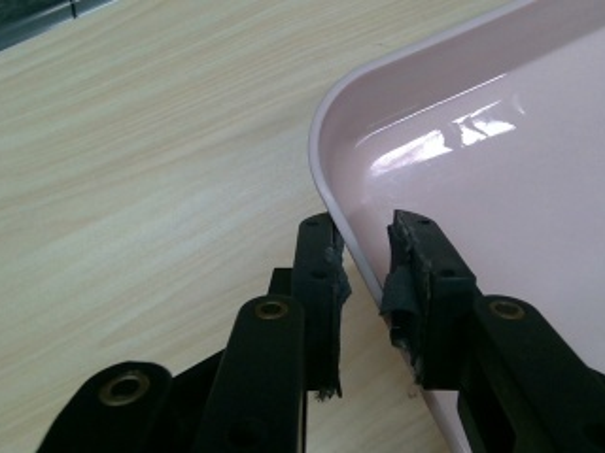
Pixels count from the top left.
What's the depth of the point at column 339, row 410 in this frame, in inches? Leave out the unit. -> 7.8
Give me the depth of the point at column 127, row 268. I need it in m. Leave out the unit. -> 0.217
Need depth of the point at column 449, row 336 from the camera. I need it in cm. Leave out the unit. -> 7.9
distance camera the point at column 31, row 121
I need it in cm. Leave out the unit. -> 23.6
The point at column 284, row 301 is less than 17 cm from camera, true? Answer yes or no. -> Yes
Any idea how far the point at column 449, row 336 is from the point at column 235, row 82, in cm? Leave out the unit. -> 19.5
